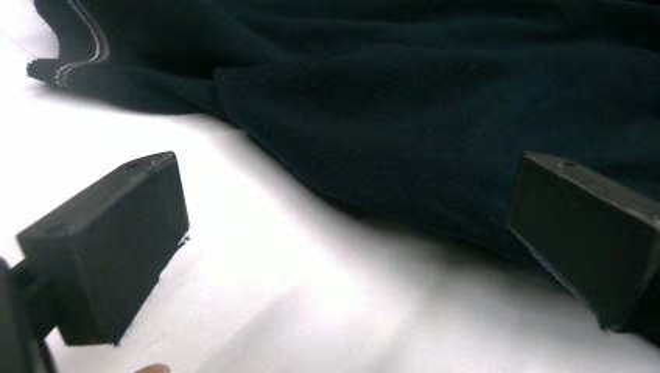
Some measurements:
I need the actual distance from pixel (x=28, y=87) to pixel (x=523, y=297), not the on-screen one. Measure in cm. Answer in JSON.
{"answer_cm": 27.1}
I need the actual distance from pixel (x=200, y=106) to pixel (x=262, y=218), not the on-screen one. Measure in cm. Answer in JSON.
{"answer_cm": 8.4}
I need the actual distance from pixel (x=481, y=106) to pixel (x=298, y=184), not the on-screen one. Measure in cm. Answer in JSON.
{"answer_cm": 11.4}
